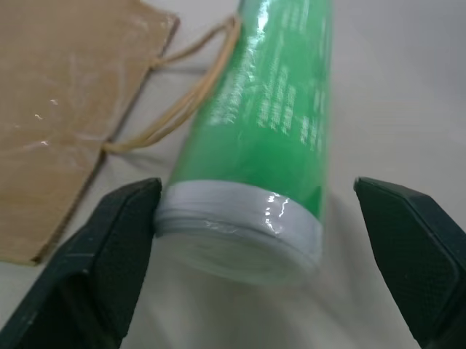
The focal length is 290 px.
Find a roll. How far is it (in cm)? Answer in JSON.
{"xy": [240, 212], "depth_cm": 7.2}
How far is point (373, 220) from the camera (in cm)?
8.8
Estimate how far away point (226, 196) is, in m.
0.07
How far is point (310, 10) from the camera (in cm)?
11.9
